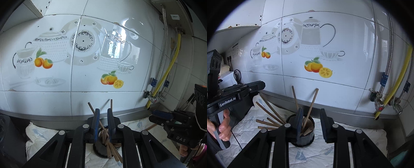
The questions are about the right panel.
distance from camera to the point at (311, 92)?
32.5 centimeters
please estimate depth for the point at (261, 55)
30.5 centimeters
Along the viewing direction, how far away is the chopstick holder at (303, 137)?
21.3 centimeters
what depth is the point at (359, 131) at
6.4 centimeters
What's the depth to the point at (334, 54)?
22.6 centimeters
